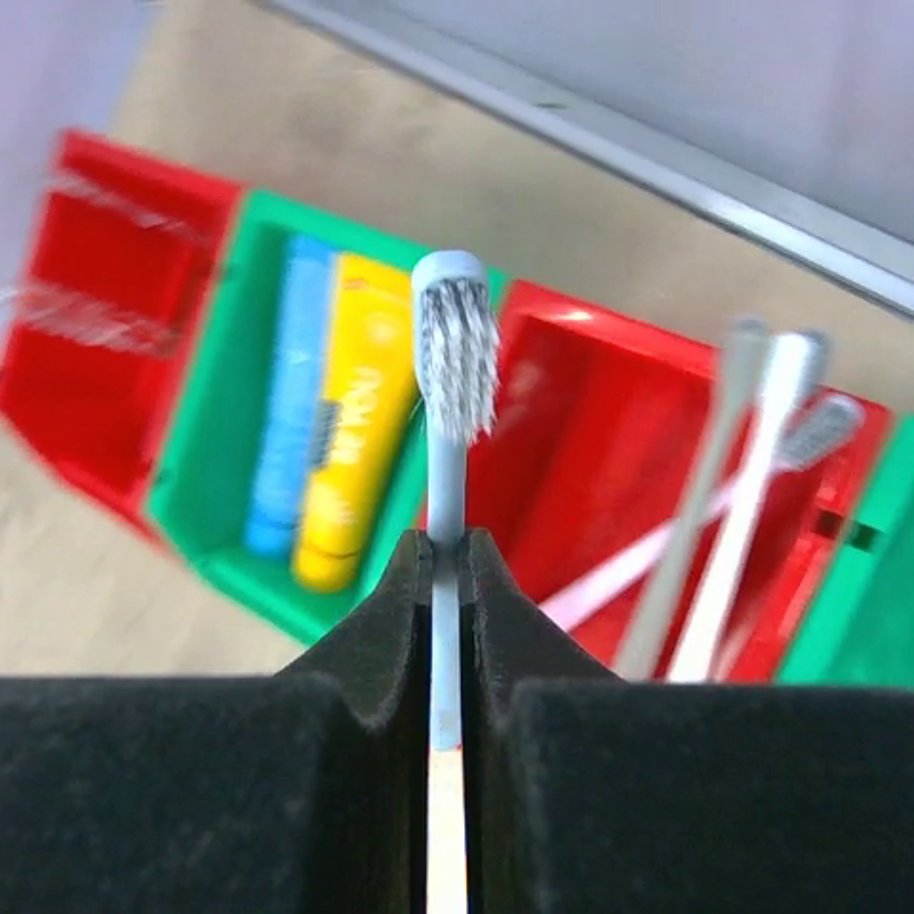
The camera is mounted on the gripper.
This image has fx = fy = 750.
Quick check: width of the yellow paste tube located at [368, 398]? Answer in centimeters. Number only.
4
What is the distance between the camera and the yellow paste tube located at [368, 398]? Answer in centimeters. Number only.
29
